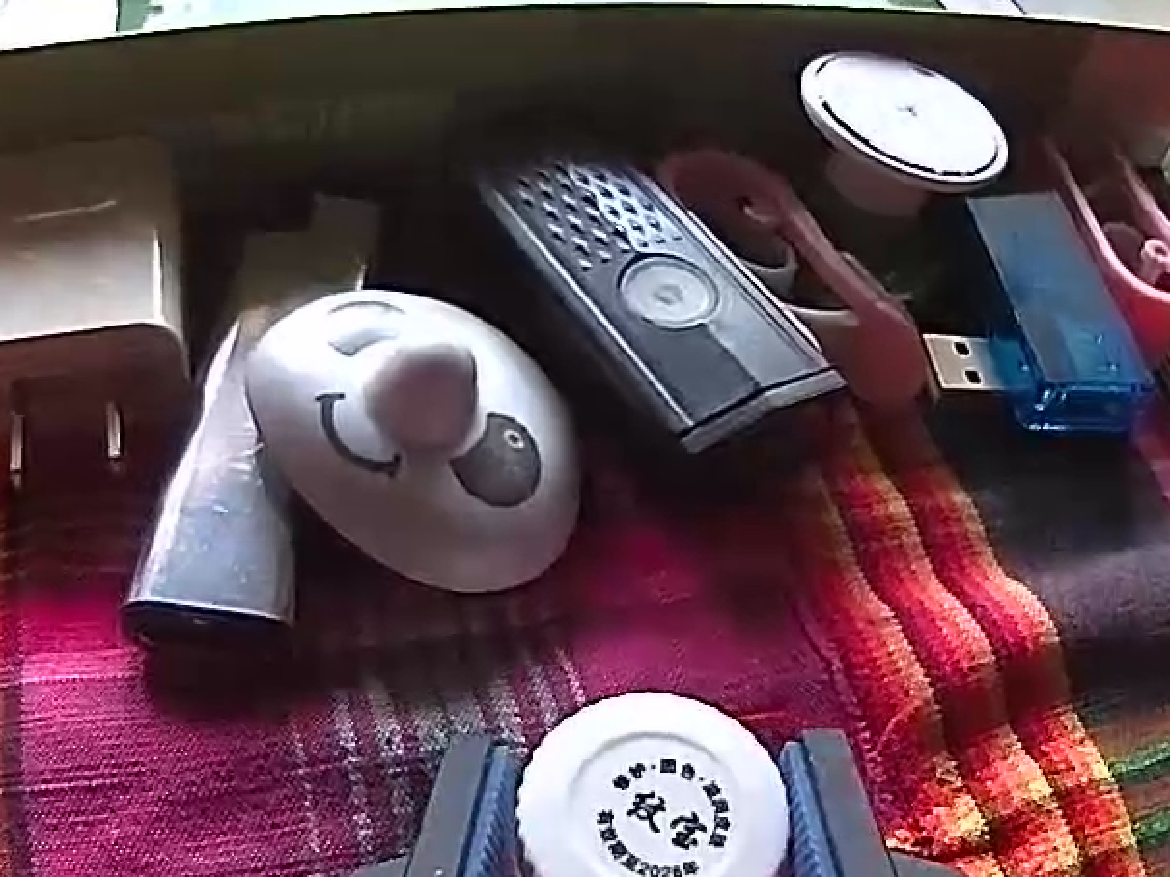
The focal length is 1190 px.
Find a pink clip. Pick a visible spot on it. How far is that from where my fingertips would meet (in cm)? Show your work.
Where the fingertips would meet: pixel (631, 772), depth ≈ 13.1 cm
Pink clip: pixel (750, 209), depth ≈ 17.9 cm
Forward = object depth − fingertip depth = 17.9 − 13.1 = 4.8 cm
Right of the fingertips ≈ 1.8 cm
Down from the fingertips ≈ -7.3 cm
Distance = √(forward² + right² + down²) = √(4.8² + 1.8² + (-7.3)²) = 8.9 cm
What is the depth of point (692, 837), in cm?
11.2
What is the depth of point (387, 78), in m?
0.170
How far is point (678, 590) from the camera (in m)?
0.151
